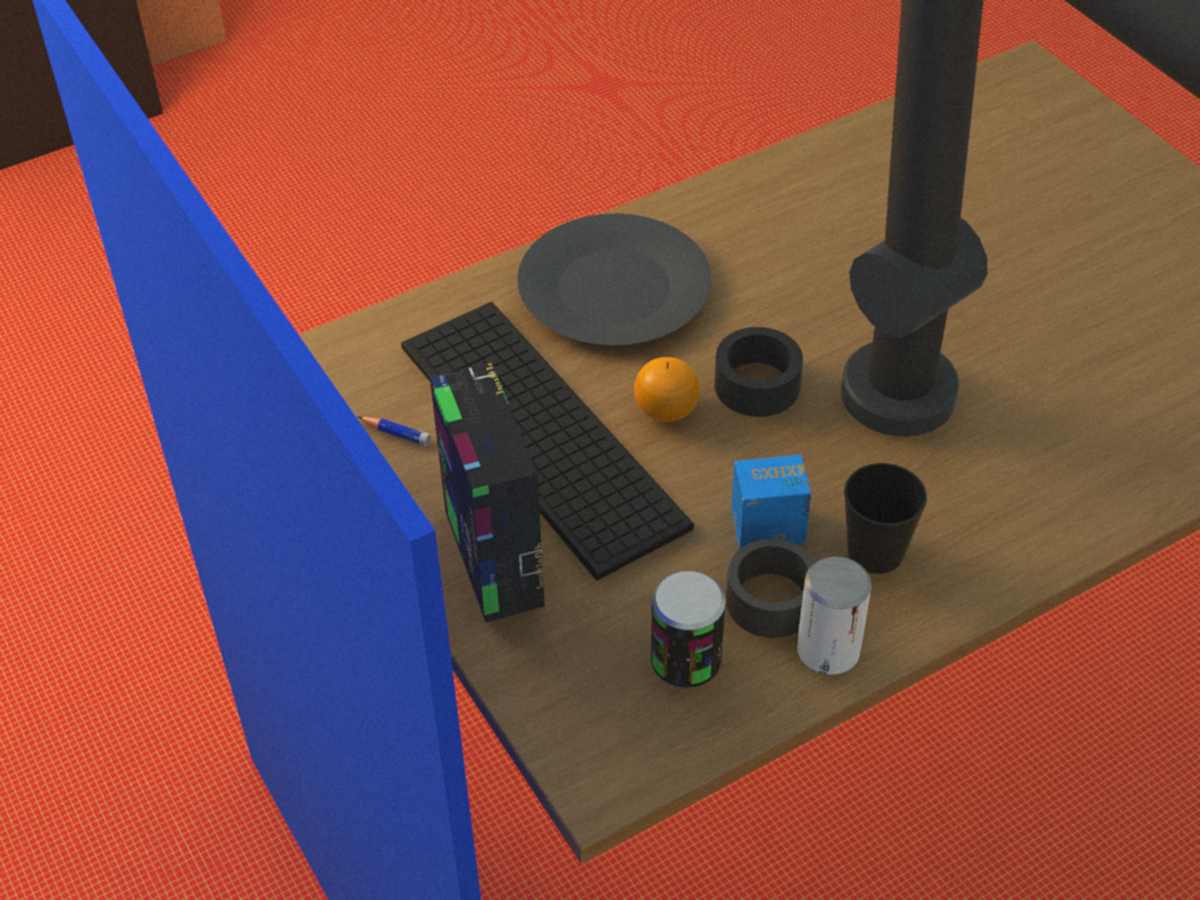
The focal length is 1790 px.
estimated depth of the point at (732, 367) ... 2.15 m.
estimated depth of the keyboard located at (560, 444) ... 2.06 m.
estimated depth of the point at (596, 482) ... 2.02 m.
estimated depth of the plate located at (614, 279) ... 2.26 m.
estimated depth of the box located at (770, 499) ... 1.91 m.
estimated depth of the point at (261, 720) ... 2.44 m.
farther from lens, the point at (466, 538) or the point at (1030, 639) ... The point at (1030, 639).
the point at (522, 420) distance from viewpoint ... 2.09 m.
